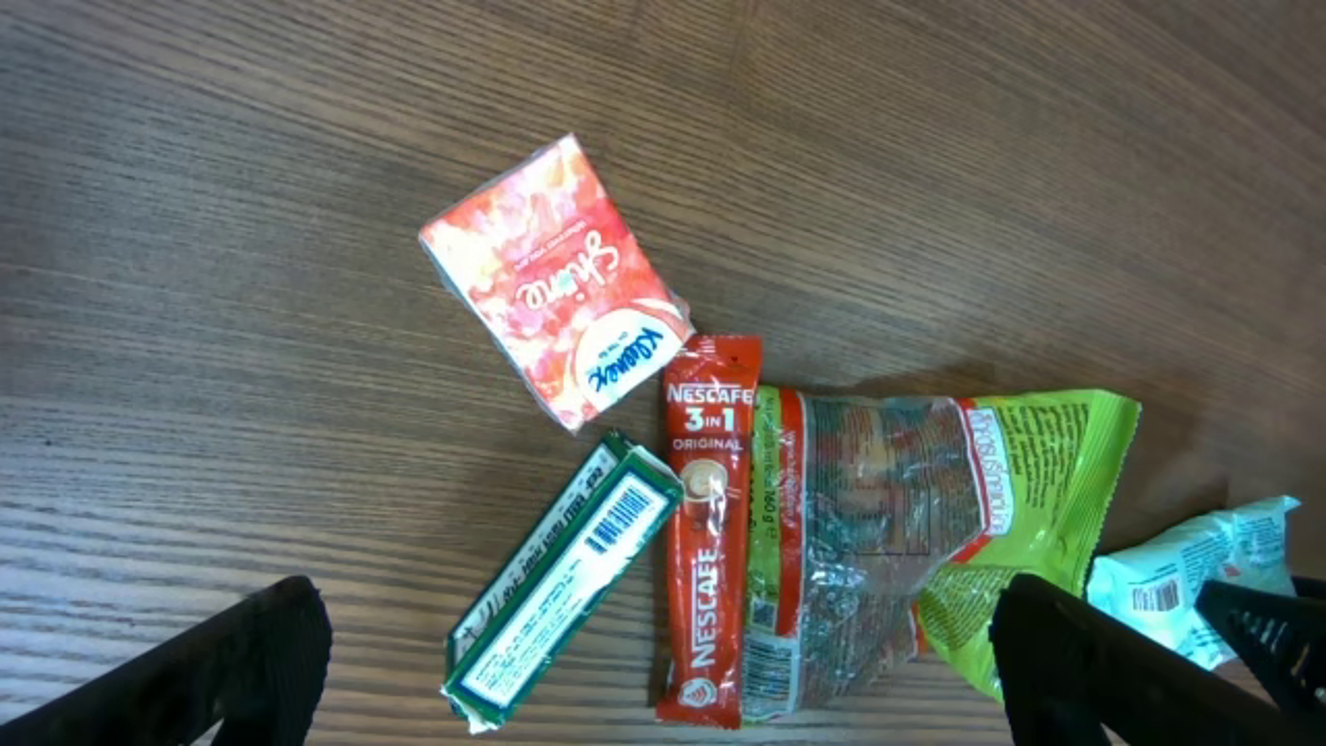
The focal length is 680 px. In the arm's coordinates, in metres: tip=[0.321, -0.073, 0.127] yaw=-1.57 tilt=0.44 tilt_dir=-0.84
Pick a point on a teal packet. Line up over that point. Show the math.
Teal packet: at (618, 498)
Spot straight below the gripper: (525, 406)
Offset right in the image ≈ 0.024 m
Offset up in the image ≈ -0.024 m
Image right, in the arm's axes = (cos(yaw), sin(yaw)) = (cos(-1.57), sin(-1.57)) = (0.001, -1.000)
Image up, in the arm's axes = (-sin(yaw), cos(yaw)) = (1.000, 0.001)
Move = offset right · image right + offset up · image up = 0.024 · (0.001, -1.000) + (-0.024) · (1.000, 0.001) = (-0.024, -0.024) m
Goal = tip + move = (0.321, -0.073) + (-0.024, -0.024) = (0.297, -0.097) m
Length of the move = √((-0.024)² + (-0.024)²) = 0.034 m
Lined up before the move (within 0.02 m)? 0.034 ≥ 0.02, so no
